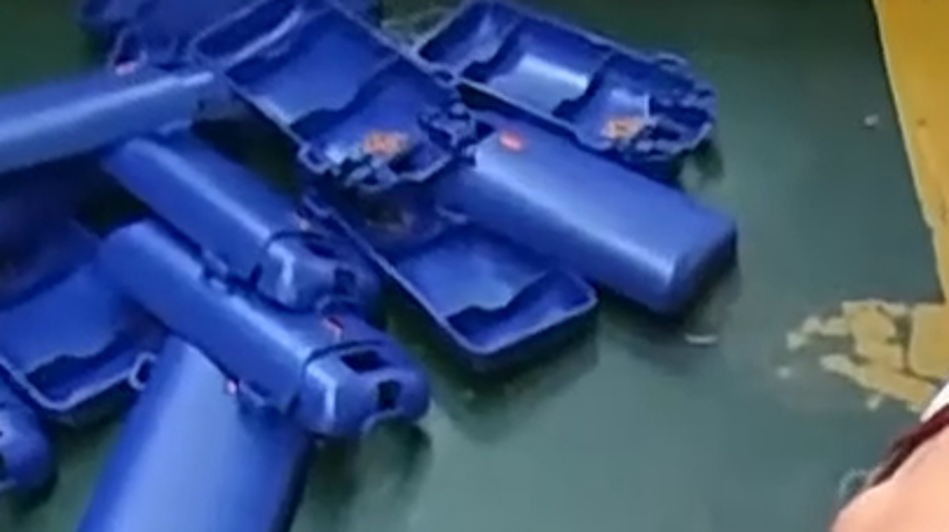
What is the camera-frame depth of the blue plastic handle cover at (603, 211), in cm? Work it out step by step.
Edge pixels: (465, 148), (720, 275)
Actual size across the view ≈ 8.1 cm
Size in the image = √((720 − 465)² + (275 − 148)²) = 285 px
Focal length ≈ 1500 px
Distance = focal length × actual size / size in the image = 1500 × 8.1 / 285 = 42.6 cm
